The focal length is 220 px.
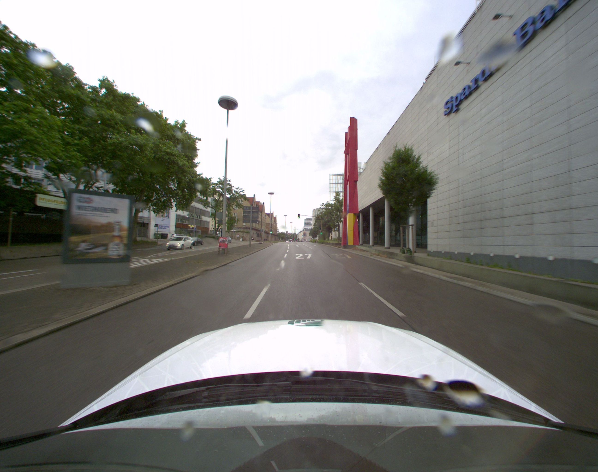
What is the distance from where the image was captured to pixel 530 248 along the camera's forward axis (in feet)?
34.6

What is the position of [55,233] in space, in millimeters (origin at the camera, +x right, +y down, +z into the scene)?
(-27382, -92, 24763)

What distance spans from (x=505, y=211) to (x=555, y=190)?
2476mm

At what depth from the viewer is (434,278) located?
7.88 m

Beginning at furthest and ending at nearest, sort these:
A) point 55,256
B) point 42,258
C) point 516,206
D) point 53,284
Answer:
point 55,256
point 42,258
point 516,206
point 53,284

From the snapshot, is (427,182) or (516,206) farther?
(427,182)

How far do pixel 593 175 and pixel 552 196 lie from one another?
146 centimetres

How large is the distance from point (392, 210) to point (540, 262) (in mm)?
21120

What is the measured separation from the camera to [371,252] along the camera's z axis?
19131 millimetres

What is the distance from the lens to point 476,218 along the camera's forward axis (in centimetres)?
1395

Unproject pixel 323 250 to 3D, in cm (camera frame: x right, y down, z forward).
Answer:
(216, 168, 2377)

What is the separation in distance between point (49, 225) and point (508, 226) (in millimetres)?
40120

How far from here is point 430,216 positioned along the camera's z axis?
19.2 metres

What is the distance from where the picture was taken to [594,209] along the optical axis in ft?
26.9

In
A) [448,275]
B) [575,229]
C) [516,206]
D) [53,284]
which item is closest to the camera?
[53,284]

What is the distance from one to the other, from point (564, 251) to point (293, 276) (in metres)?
11.1

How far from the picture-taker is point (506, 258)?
11.7 m

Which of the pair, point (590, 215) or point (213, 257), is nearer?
point (590, 215)

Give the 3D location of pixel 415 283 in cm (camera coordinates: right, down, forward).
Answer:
(356, 154, 712)

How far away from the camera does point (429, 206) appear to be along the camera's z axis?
19253 millimetres

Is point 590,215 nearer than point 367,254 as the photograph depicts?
Yes

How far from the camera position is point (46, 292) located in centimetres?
527

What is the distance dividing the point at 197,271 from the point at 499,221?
15627mm
